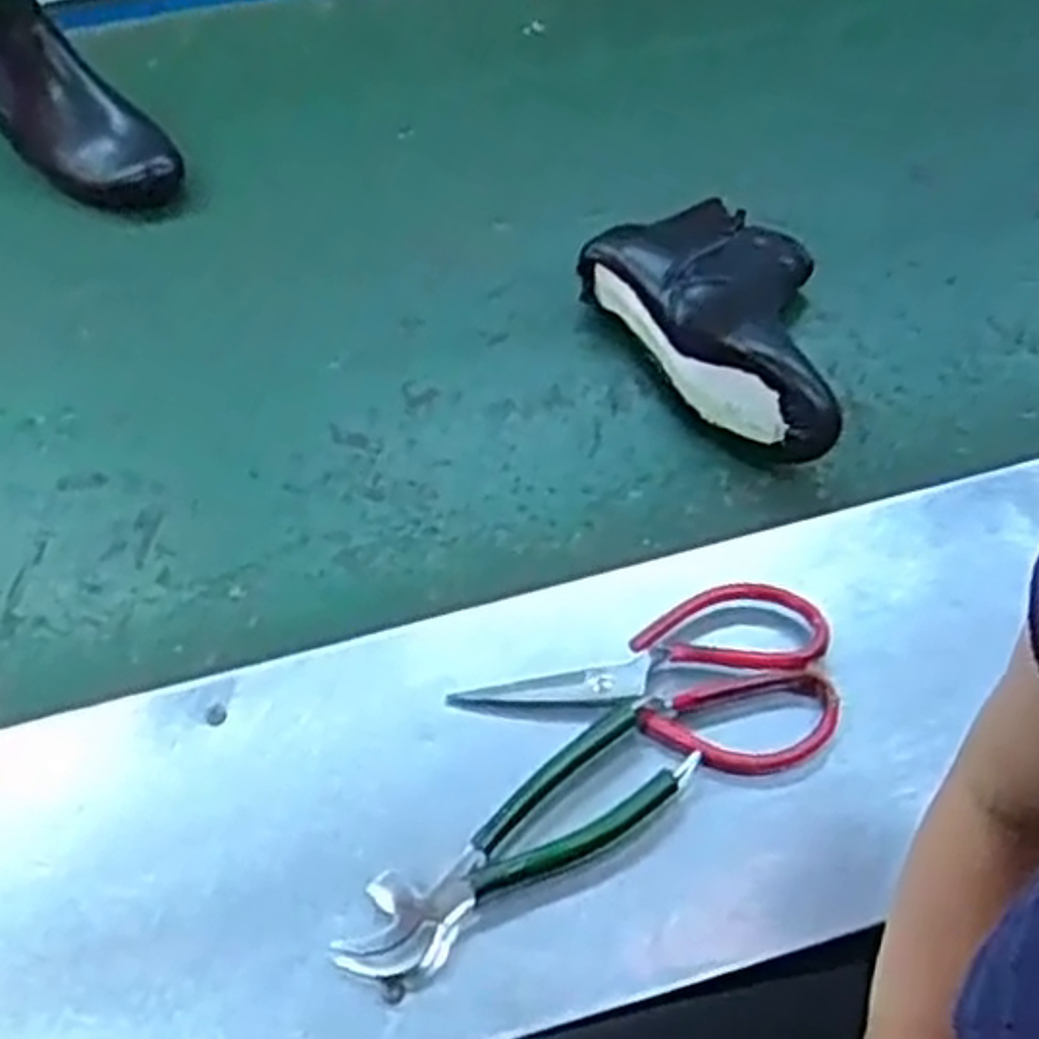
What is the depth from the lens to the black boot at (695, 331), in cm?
82.5
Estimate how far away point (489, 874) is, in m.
0.596
